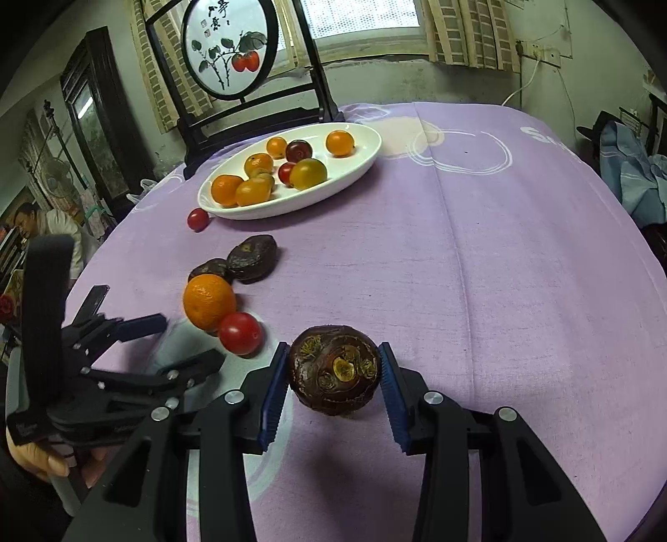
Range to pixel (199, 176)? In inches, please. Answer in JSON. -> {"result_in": 17.5}
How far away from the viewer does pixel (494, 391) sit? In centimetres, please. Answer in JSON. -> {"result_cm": 11.4}
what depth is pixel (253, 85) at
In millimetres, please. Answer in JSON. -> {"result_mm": 359}
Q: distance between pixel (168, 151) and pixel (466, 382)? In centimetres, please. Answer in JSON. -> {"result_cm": 177.0}
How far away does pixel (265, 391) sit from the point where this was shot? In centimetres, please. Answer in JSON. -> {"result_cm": 8.2}
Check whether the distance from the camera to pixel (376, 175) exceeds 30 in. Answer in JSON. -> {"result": false}
